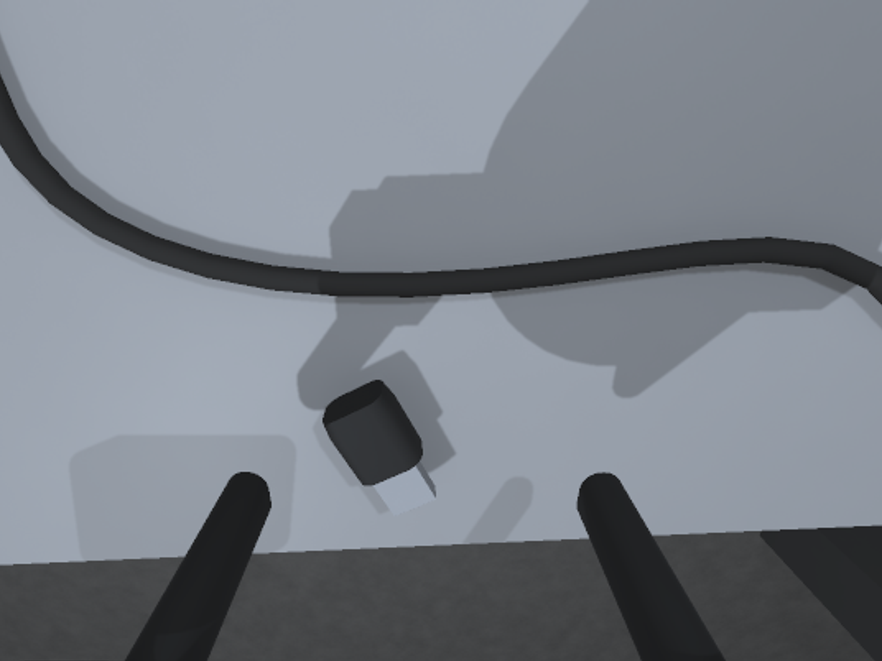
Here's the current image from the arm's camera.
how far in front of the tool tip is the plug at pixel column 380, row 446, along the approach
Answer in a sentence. Along the gripper's pointing direction, the plug at pixel column 380, row 446 lies ahead of the fingertips by 1.3 centimetres.
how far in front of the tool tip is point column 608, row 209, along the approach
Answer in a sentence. Along the gripper's pointing direction, point column 608, row 209 lies ahead of the fingertips by 3.3 centimetres.
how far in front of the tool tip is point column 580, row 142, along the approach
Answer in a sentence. Along the gripper's pointing direction, point column 580, row 142 lies ahead of the fingertips by 3.3 centimetres.
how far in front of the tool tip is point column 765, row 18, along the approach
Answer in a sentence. Along the gripper's pointing direction, point column 765, row 18 lies ahead of the fingertips by 3.4 centimetres.
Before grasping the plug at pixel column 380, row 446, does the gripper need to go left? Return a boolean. true
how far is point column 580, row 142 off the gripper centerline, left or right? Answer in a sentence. Lining my fingers up with point column 580, row 142 takes a sideways move of 3.8 centimetres right.
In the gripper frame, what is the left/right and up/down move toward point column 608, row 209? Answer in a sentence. Relative to where the gripper currently aims, point column 608, row 209 lies 4.8 centimetres right and 6.7 centimetres up.
